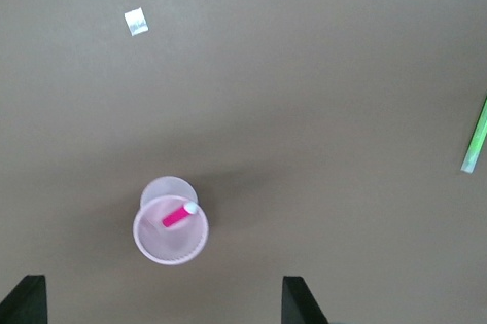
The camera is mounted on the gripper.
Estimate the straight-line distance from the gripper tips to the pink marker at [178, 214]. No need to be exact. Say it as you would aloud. Fourteen inches.
